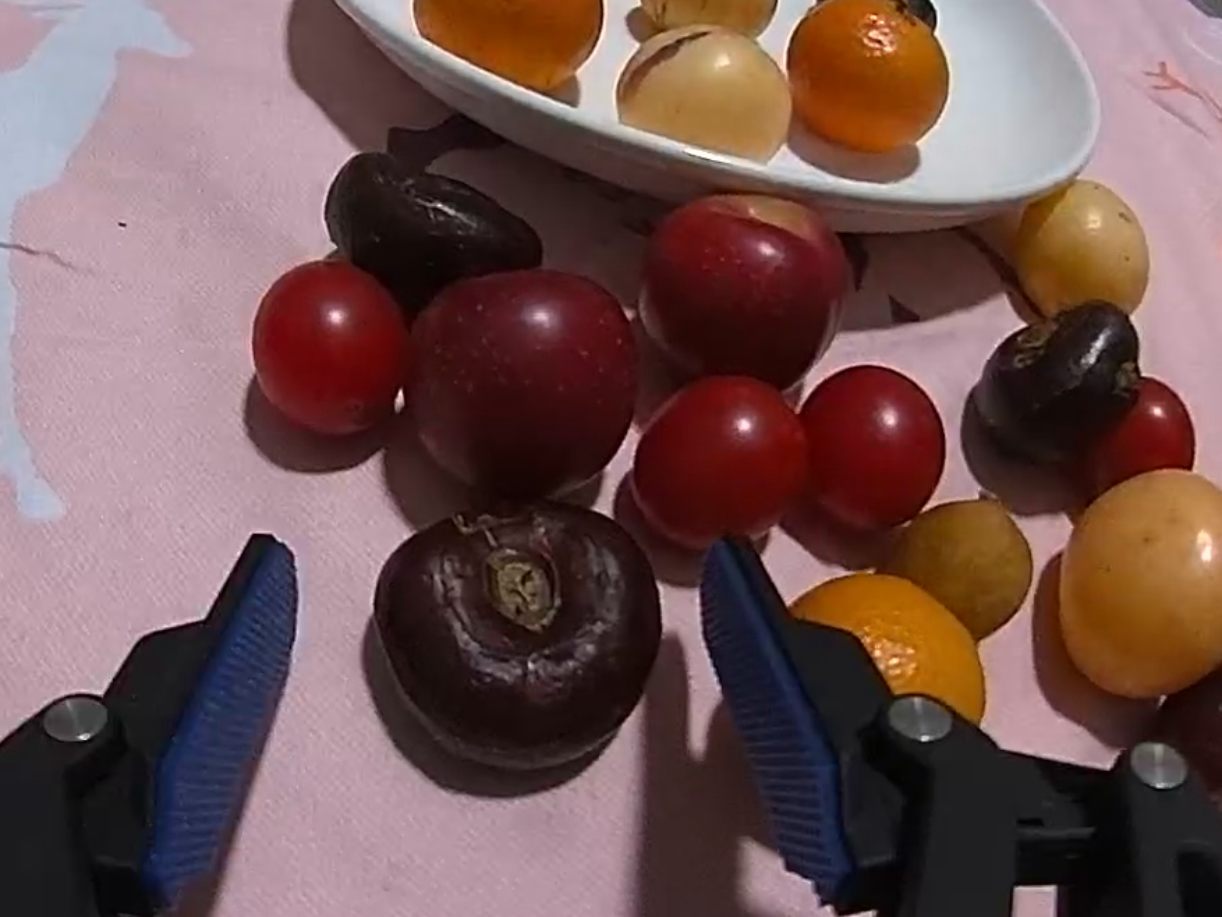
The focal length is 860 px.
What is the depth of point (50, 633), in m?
0.119
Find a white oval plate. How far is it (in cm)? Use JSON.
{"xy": [1016, 130], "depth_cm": 22.9}
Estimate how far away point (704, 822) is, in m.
0.112
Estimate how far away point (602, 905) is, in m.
0.103
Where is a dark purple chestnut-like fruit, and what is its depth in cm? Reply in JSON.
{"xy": [521, 627], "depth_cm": 11.3}
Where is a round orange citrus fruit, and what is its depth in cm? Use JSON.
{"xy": [924, 652], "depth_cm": 9.5}
